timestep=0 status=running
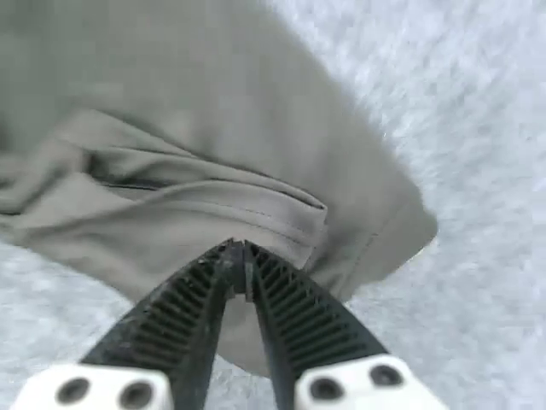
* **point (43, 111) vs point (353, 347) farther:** point (43, 111)
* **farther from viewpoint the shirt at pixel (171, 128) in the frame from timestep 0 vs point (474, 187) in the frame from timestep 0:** point (474, 187) in the frame from timestep 0
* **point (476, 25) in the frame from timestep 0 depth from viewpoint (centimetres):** 17.9
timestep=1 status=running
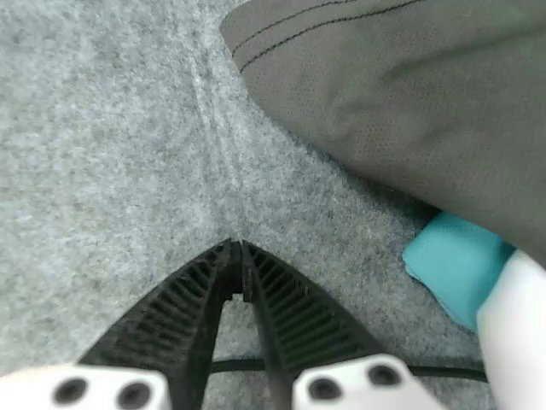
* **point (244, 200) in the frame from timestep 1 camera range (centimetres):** 13.7
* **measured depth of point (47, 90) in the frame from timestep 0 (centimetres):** 15.9
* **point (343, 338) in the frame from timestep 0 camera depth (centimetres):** 8.9
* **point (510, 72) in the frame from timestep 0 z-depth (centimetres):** 18.8
